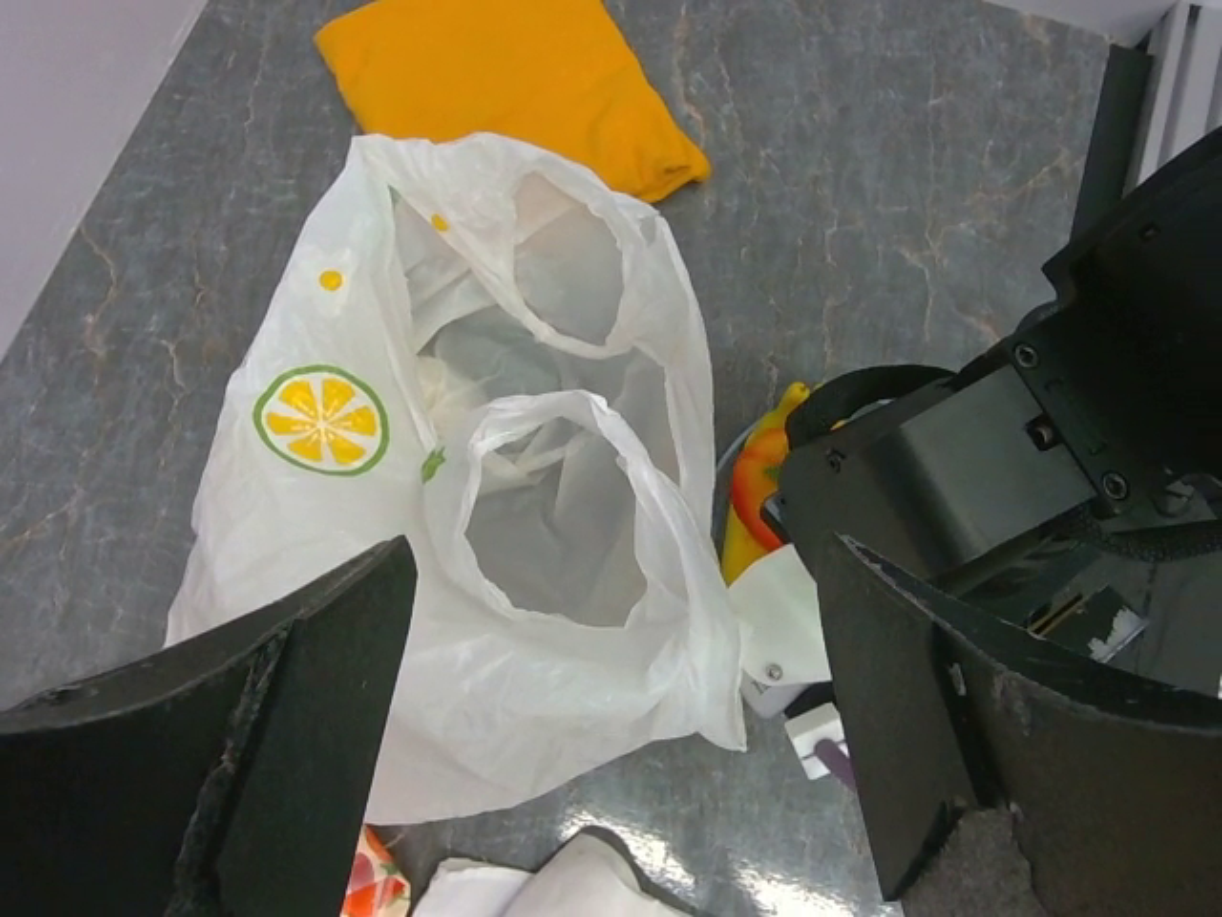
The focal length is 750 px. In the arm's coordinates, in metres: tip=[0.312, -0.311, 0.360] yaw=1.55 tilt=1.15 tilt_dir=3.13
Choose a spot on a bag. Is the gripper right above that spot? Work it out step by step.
Bag: pixel (472, 377)
Spot straight below the gripper: (638, 632)
Gap right in the picture ≈ -0.112 m
Gap up in the picture ≈ 0.170 m
Picture right, in the arm's axes = (cos(yaw), sin(yaw)) = (cos(1.55), sin(1.55)) = (0.021, 1.000)
Picture up, in the arm's axes = (-sin(yaw), cos(yaw)) = (-1.000, 0.021)
Move = gap right * picture right + gap up * picture up = -0.112 * (0.021, 1.000) + 0.170 * (-1.000, 0.021) = (-0.172, -0.108) m
New position = tip + move = (0.312, -0.311) + (-0.172, -0.108) = (0.140, -0.419) m
Length of the move = sqrt((-0.172)^2 + (-0.108)^2) = 0.203 m
Lined up (within 0.02 m)? 0.203 >= 0.02, so no
